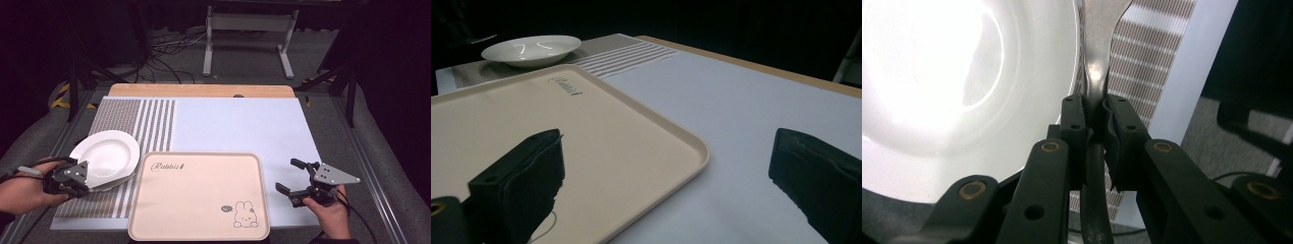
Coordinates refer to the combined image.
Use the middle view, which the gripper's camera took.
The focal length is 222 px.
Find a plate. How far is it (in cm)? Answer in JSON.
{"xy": [527, 49], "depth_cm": 56.3}
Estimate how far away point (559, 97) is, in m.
0.362
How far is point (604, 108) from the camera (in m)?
0.329
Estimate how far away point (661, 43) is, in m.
0.650
